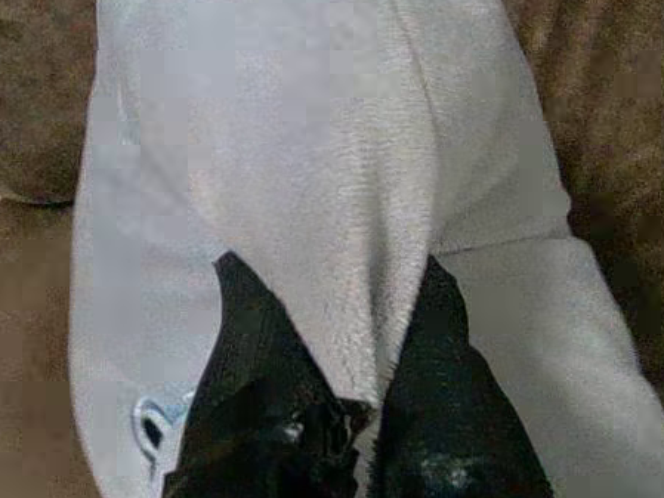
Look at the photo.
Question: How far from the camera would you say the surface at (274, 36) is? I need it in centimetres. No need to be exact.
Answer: 8 cm.

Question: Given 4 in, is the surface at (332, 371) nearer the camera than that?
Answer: yes

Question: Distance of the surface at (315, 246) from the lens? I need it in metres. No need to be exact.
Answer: It's about 0.07 m away.

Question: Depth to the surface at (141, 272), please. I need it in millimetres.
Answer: Depth: 138 mm.

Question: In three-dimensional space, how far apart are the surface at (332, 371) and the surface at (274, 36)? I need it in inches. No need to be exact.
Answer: Around 2 in.

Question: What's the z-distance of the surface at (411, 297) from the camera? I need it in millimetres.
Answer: 66 mm from the camera.

